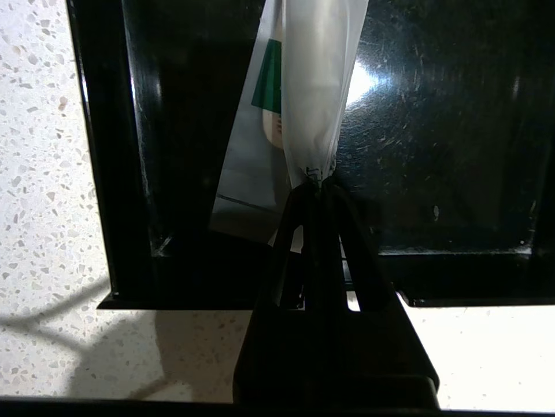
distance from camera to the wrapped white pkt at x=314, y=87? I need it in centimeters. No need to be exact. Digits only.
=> 14
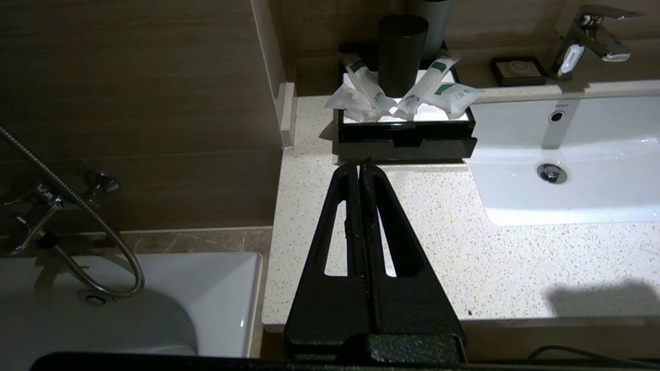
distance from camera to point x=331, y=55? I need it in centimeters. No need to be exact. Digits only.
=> 72
